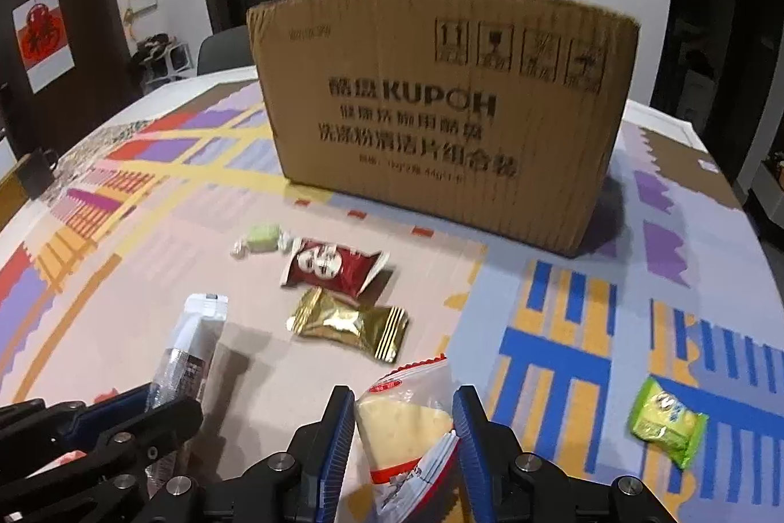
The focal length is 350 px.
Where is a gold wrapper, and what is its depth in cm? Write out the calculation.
Position in the image: (374, 331)
Opposite edges: (297, 305), (403, 338)
Size in pixels = sqrt((403 - 297)**2 + (338 - 305)**2) = 111 px
Actual size ~ 6.0 cm
Depth = focal length * actual size / size in pixels = 350 * 6.0 / 111 = 18.9 cm
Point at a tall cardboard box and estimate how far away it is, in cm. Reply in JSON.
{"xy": [470, 103], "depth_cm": 15.8}
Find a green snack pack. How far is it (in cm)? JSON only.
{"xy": [660, 419], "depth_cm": 12.8}
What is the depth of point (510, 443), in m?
0.09
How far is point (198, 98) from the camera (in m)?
0.55
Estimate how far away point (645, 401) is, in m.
0.14
